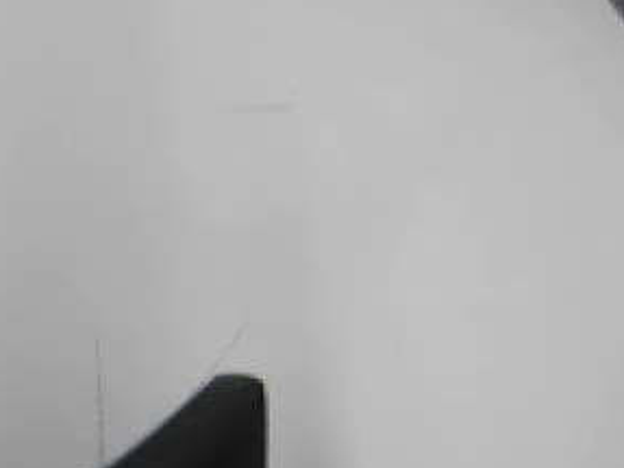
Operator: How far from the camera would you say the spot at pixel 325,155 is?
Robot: 41.0 centimetres
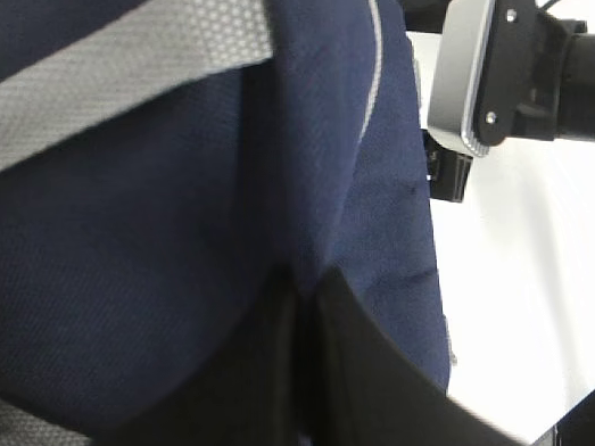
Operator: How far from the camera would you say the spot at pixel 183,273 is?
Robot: 12.6 centimetres
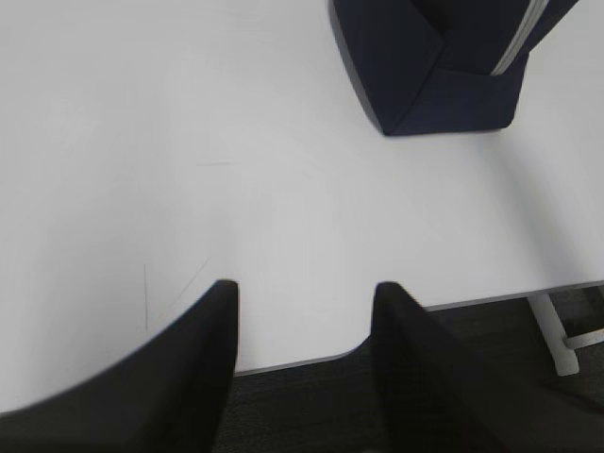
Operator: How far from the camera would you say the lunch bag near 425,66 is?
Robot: 38.3 centimetres
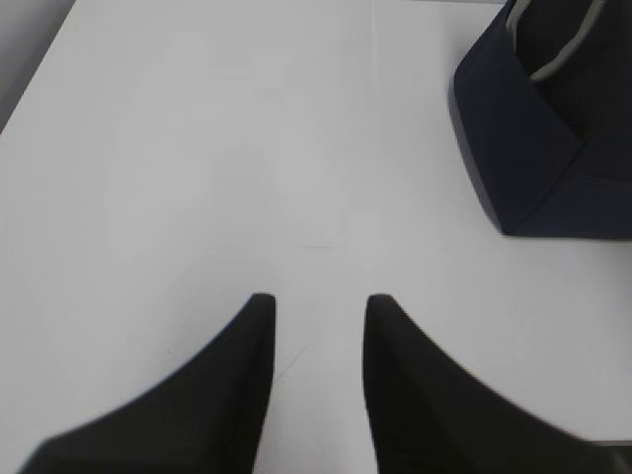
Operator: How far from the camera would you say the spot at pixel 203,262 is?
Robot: 40.7 centimetres
